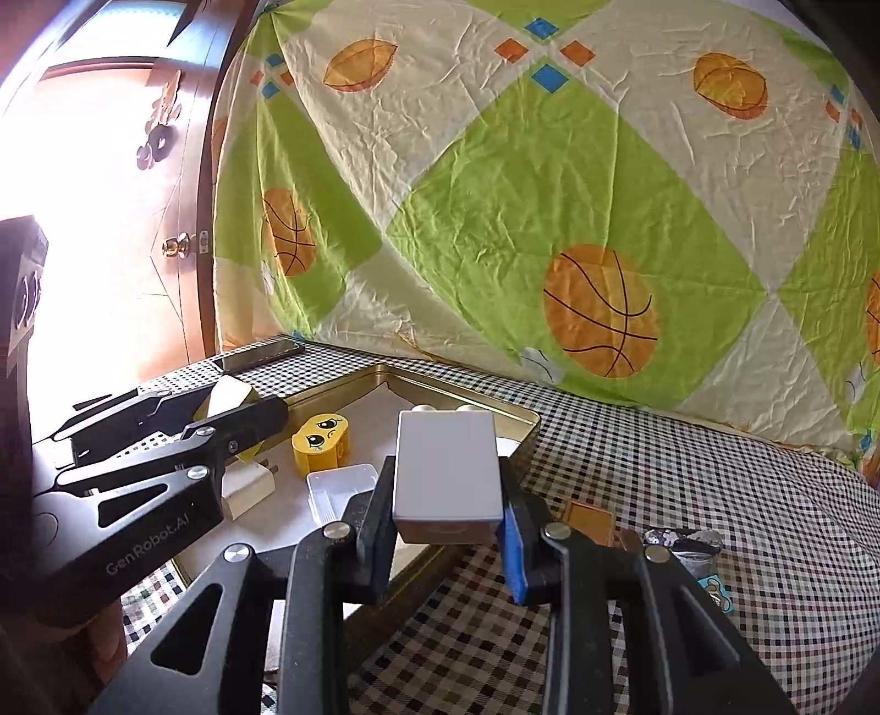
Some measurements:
Tap the white brick at 447,468 on its left side, camera view. Does the white brick at 447,468 end up closer or farther, relative to the crumpled foil wrapper?
closer
Is it correct to say that the crumpled foil wrapper sits nearer to the camera than the white brick at 447,468?
no
On a slide of this picture viewed from its printed side, which way from the white brick at 447,468 is the white plug adapter, right or left?
left
With a depth crop keeping only points closer than some threshold, which of the white plug adapter or the white brick at 447,468 could be kept while the other is removed?
the white brick
Bucketing x into two bins where bin 0 is the right half, which does the crumpled foil wrapper fall in, column 1 or column 0?
column 0
